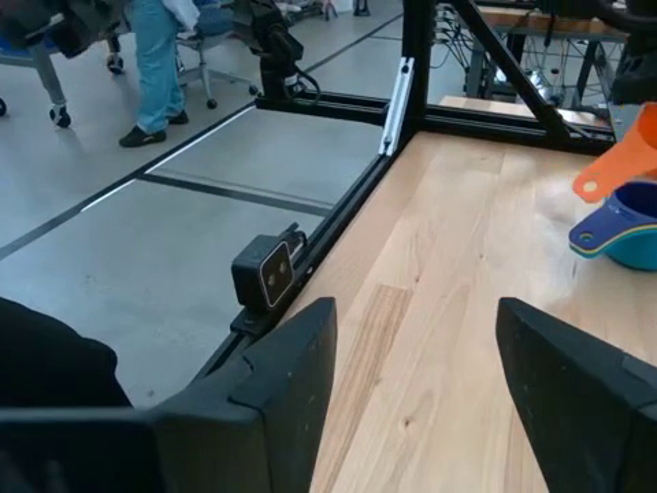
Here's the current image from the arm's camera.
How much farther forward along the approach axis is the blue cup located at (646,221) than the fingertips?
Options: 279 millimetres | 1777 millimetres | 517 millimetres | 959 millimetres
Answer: 279 millimetres
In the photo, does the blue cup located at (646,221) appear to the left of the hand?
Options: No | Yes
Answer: No
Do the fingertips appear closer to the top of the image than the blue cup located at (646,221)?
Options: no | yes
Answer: no
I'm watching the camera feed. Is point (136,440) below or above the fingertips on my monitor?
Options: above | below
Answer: below
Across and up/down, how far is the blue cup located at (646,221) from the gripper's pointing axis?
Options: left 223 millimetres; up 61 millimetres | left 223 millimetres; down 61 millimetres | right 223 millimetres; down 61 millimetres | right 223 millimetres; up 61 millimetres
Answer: right 223 millimetres; down 61 millimetres
